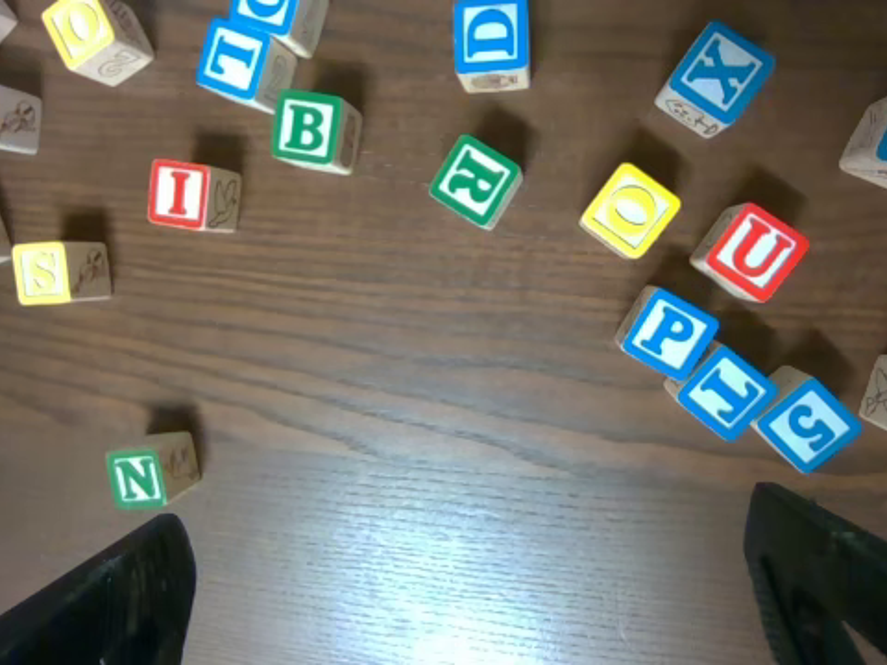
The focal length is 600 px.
**Suppose the yellow block @ <632, 209> moved straight down the image without any sideways drift. Would it end up in the right half of the frame?
1) yes 2) no**
1

**If grasping right here misses the yellow block @ <632, 209>, was the gripper too far to the left or right in the camera view?
1) left 2) right**
1

**From the camera's viewpoint, on which side of the green cube @ <316, 119> is the green block @ <477, 181> located: left or right?
1) left 2) right**
2

**Counting everything to the gripper's left as seen by the camera, is the green cube @ <316, 119> one of the things counted?
1) yes 2) no**
1

